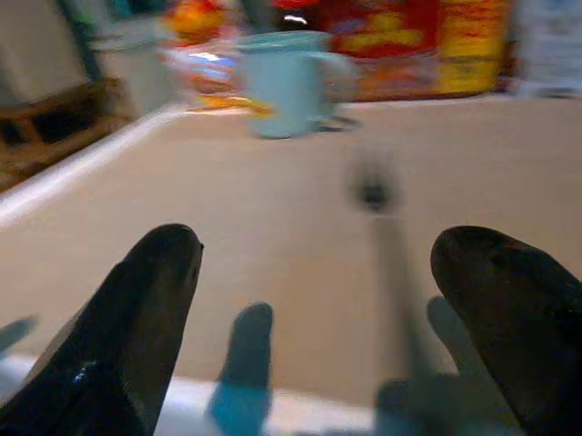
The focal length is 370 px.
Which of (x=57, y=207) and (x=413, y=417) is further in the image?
(x=57, y=207)

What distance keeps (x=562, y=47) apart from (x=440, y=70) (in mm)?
100

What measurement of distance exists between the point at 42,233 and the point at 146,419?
0.191 meters

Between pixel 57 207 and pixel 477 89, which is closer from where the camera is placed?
pixel 57 207

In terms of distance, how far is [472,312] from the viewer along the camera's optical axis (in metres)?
0.085

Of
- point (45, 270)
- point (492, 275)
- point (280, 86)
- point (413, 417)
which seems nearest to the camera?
point (492, 275)

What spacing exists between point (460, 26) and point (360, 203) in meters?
0.251

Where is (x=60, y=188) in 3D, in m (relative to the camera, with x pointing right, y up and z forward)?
(-0.174, 0.019, 0.275)

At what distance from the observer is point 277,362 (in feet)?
0.399

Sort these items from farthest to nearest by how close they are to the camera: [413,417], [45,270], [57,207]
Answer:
[57,207] > [45,270] > [413,417]

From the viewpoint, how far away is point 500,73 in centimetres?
36.1

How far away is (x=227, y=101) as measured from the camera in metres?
0.447

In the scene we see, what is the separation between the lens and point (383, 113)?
36.2 centimetres

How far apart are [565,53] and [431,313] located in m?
0.324

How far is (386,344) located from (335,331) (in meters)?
0.018

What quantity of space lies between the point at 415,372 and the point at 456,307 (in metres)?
0.035

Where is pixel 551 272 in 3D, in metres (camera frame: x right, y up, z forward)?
(0.049, -0.011, 0.069)

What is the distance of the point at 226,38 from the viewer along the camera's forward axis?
430mm

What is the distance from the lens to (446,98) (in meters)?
0.387

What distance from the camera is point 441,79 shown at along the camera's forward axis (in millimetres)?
375

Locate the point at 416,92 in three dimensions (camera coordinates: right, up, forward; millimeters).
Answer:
(133, 129, 387)

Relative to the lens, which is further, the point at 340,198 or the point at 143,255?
the point at 340,198

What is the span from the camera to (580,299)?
63 millimetres
